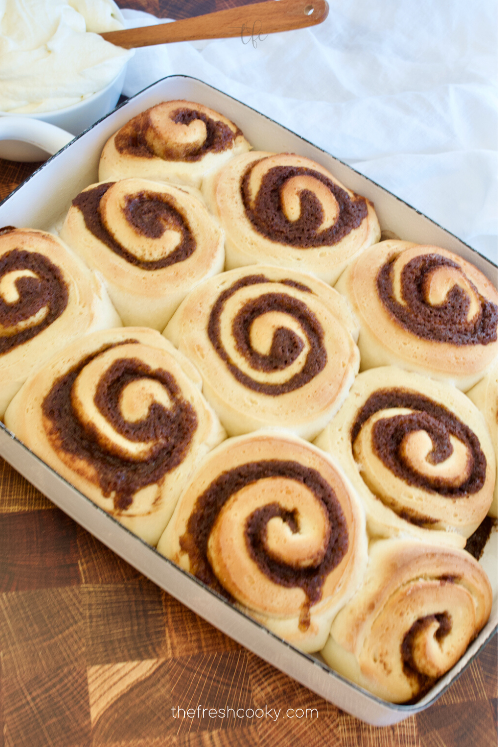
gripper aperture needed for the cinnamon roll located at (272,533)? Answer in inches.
3.3 inches
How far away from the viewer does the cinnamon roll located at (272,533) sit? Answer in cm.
33.6 centimetres
